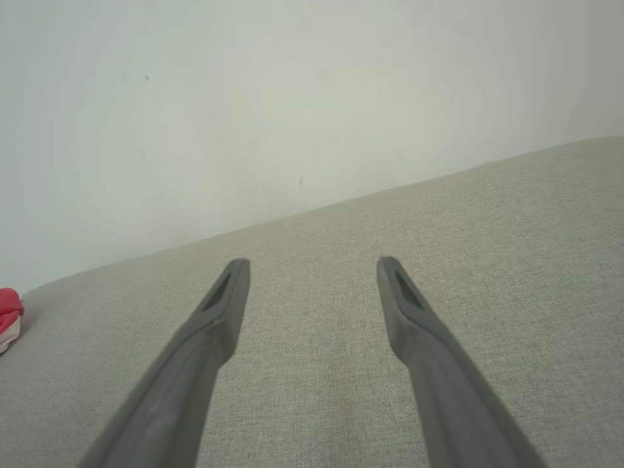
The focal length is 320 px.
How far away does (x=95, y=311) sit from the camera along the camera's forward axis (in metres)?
0.39

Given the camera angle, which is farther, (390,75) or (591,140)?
(390,75)

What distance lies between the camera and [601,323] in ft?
0.57

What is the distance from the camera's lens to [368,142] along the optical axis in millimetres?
579

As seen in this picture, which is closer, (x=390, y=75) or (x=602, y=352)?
(x=602, y=352)

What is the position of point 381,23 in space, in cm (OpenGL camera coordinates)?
(10.7, 31.8, -49.7)

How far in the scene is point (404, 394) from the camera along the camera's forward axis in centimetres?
17.8

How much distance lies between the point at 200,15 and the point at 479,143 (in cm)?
50.1

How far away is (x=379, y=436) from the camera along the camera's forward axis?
164 millimetres

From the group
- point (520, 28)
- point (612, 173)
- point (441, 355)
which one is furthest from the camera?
point (520, 28)

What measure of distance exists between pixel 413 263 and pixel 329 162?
37.0 cm

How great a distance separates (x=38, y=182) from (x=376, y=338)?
804 millimetres

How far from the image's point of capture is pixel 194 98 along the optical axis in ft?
1.90

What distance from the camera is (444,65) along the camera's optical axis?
0.51m

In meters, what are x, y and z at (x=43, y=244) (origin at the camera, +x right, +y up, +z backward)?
(-0.638, -0.026, -0.767)

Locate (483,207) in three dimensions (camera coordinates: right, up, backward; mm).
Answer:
(175, 27, -318)

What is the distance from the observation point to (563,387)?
153 mm

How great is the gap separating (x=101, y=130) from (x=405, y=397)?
2.288 ft

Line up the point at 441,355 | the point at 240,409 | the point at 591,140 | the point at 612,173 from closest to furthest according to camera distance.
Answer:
the point at 441,355
the point at 240,409
the point at 612,173
the point at 591,140

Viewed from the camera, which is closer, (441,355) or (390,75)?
(441,355)

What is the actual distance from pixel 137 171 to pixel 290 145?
0.32m

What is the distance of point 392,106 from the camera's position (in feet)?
1.80

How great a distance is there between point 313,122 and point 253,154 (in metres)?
0.13
